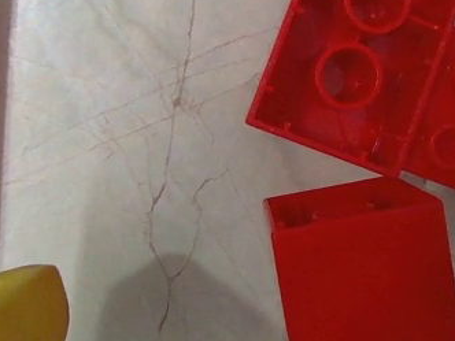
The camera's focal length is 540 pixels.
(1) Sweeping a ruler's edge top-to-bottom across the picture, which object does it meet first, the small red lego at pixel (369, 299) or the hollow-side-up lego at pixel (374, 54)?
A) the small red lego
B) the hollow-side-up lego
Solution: B
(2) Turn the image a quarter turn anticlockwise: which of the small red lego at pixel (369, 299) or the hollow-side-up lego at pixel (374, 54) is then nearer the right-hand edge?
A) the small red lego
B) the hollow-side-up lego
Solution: A
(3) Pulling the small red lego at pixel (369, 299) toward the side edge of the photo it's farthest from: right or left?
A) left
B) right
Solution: A
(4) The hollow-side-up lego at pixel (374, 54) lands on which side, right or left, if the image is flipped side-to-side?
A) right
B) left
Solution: B
